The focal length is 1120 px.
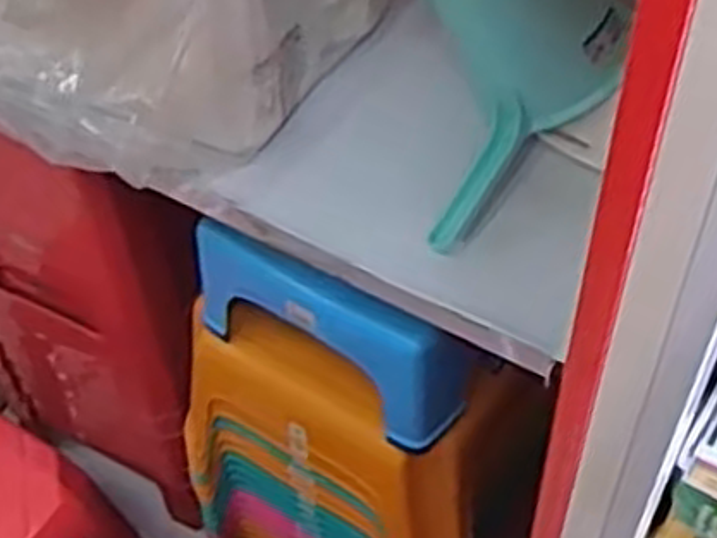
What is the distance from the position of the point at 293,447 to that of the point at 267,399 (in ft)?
0.19

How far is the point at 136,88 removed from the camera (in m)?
0.78

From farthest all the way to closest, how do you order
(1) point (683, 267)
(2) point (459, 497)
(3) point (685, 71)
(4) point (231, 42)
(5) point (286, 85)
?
(2) point (459, 497)
(5) point (286, 85)
(4) point (231, 42)
(1) point (683, 267)
(3) point (685, 71)

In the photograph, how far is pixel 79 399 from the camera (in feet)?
5.15

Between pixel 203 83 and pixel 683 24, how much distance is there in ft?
1.60

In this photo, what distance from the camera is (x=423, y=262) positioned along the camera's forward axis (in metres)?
0.91

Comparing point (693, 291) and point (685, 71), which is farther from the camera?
point (693, 291)

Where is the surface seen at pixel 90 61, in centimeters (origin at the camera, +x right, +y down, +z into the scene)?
(-20.3, -15.7, 85.0)

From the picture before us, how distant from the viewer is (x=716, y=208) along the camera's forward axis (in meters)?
0.43

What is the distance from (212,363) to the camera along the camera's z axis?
117.0cm

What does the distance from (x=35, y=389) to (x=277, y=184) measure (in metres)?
0.84

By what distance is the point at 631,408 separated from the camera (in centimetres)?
55.2

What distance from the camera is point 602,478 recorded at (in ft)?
2.02

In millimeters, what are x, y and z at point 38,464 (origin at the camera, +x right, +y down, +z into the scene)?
(-378, 231, 1303)

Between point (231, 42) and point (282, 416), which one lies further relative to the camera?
point (282, 416)

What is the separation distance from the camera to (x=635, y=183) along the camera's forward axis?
44.1 centimetres

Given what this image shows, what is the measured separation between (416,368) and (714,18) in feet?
2.02

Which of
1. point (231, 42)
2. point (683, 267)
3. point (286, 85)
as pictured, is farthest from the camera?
point (286, 85)

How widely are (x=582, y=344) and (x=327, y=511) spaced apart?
71.3 cm

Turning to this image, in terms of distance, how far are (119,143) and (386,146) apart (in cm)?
24.3

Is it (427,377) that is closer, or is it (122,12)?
(122,12)

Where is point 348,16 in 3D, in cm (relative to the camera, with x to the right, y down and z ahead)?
(-0.9, -20.9, 94.0)

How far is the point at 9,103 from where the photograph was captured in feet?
2.97
